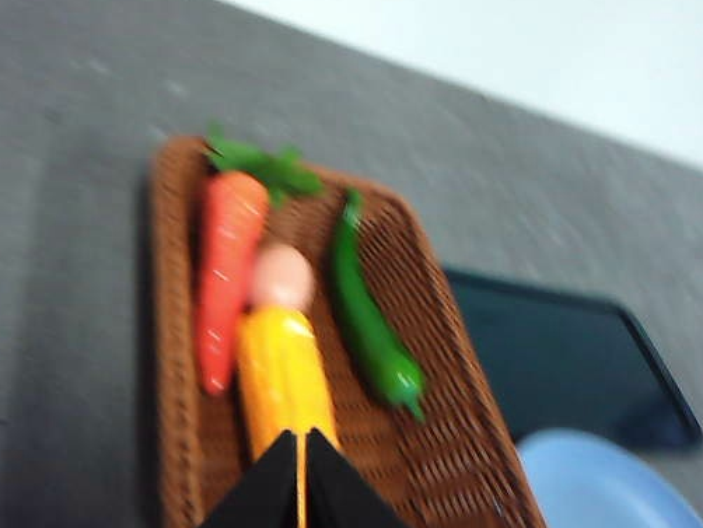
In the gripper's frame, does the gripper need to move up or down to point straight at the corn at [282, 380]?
down

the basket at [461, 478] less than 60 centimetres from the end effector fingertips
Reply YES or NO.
YES

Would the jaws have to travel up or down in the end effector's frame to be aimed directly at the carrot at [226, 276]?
down

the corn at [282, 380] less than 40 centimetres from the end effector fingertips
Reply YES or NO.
YES

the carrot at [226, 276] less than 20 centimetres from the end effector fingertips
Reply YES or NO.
NO

